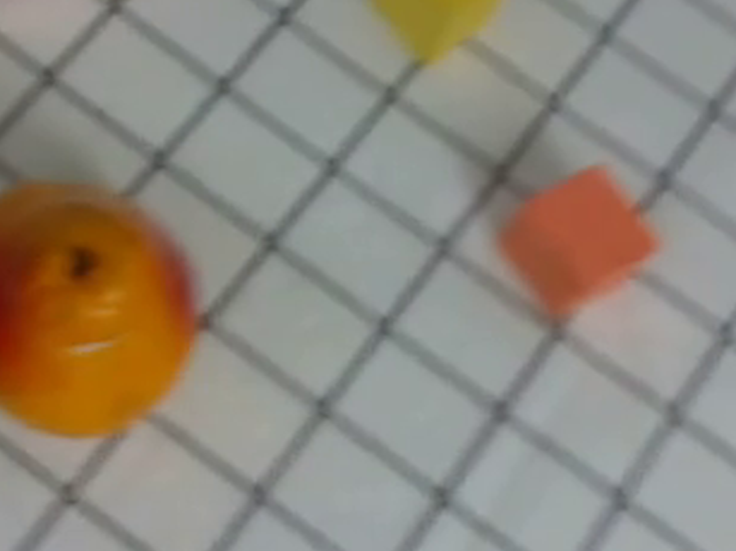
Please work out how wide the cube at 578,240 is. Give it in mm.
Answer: 42 mm
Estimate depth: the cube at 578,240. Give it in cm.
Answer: 47.0 cm
